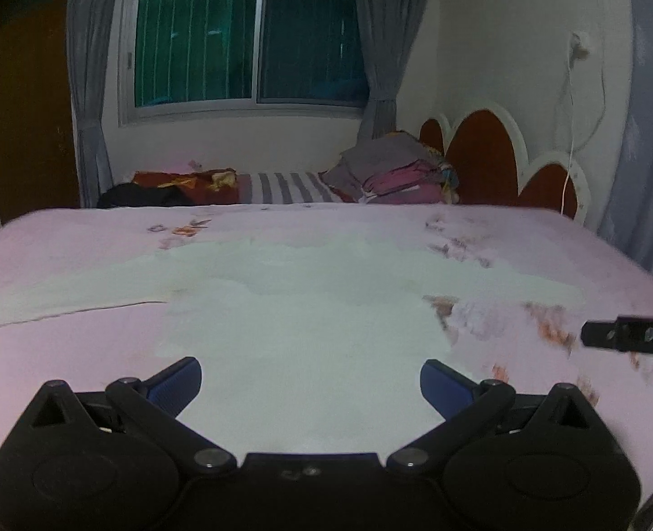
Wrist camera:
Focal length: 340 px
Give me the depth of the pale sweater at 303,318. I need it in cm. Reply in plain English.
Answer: The camera is 41.6 centimeters from the pale sweater at 303,318.
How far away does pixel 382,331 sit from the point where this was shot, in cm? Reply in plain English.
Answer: Depth: 40.7 centimeters.
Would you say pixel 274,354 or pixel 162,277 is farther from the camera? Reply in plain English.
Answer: It's pixel 162,277.
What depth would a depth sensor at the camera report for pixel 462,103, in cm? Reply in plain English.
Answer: It's roughly 170.3 centimeters from the lens.
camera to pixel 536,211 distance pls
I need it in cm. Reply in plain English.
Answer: I'd estimate 96.3 centimeters.
